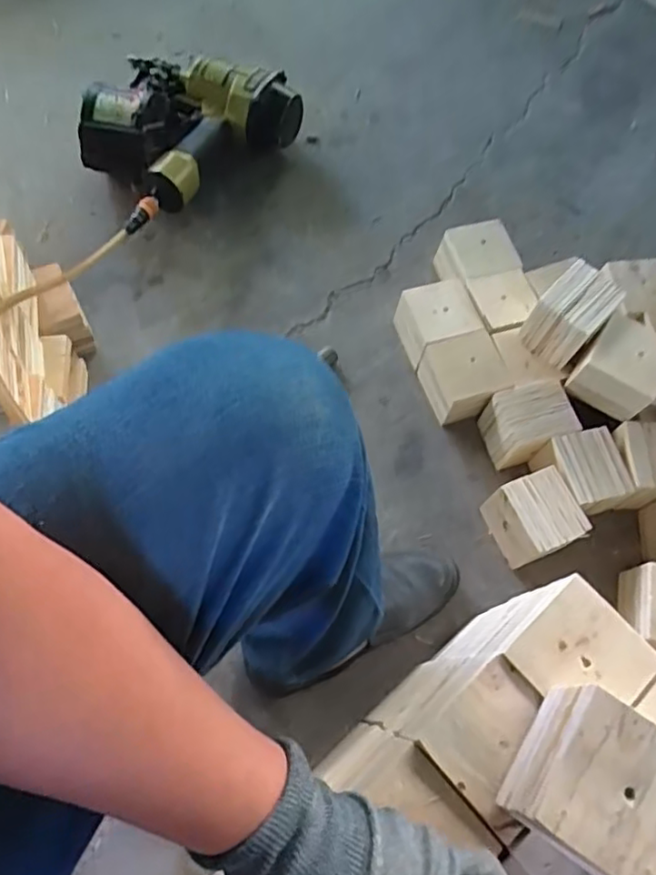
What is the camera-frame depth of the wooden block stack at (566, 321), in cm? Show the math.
Edge pixels: (607, 272), (533, 354)
Physical size parallel to the image plane ≈ 14.8 cm
Apparent size = √((607 - 533)² + (354 - 272)²) = 110 px
Focal length ≈ 630 px
Depth = focal length × physical size / apparent size = 630 × 14.8 / 110 = 84.8 cm
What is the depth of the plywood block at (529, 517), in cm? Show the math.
Edge pixels: (490, 535), (571, 492)
Physical size parallel to the image plane ≈ 11.6 cm
Apparent size = √((571 - 490)² + (535 - 492)²) = 92 px
Depth = focal length × physical size / apparent size = 630 × 11.6 / 92 = 79.4 cm
